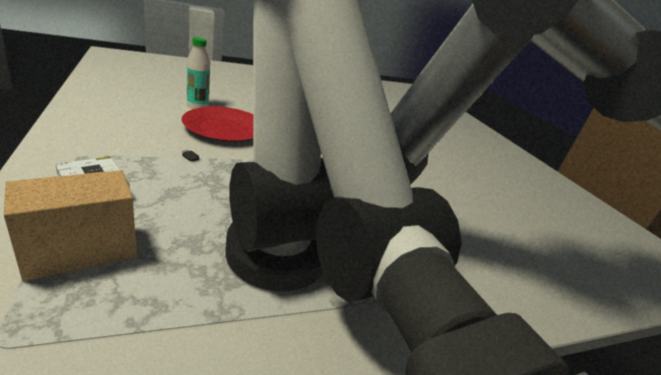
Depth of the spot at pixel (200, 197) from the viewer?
around 611 mm

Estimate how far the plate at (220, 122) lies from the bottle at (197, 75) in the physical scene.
around 120 mm

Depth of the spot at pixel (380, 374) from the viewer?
around 408 mm

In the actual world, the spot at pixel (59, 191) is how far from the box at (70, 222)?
around 39 mm

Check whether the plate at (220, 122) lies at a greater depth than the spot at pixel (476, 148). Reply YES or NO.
NO

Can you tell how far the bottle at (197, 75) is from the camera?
around 866 mm

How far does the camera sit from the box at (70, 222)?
around 408 mm

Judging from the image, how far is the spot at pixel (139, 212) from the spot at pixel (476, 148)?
around 869 mm

